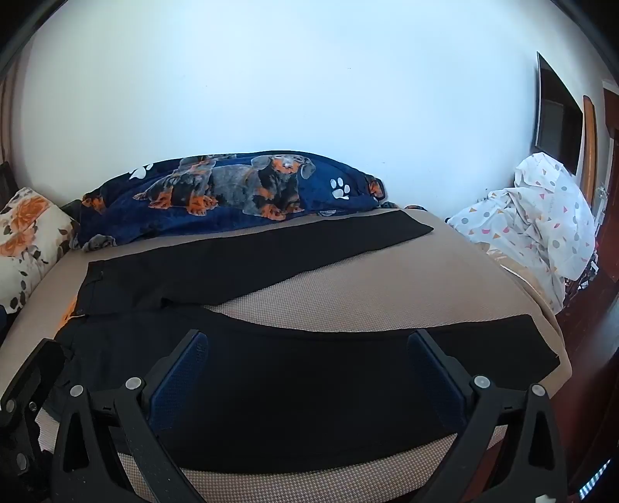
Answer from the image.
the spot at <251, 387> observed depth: 0.225 m
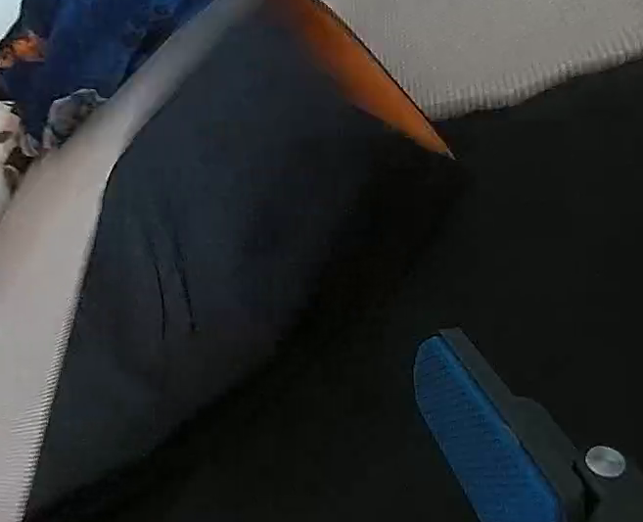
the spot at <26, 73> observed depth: 0.683 m
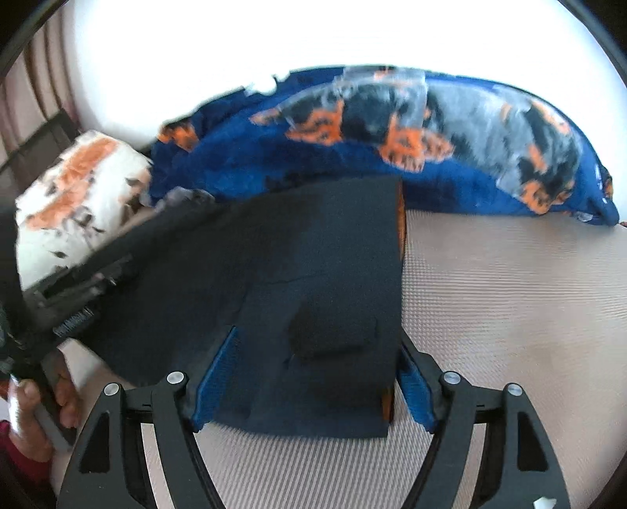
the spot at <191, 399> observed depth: 0.063 m
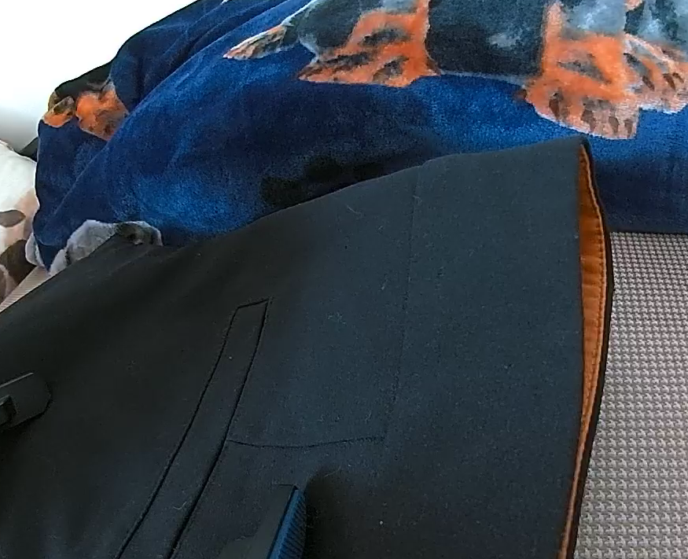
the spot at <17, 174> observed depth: 0.453 m
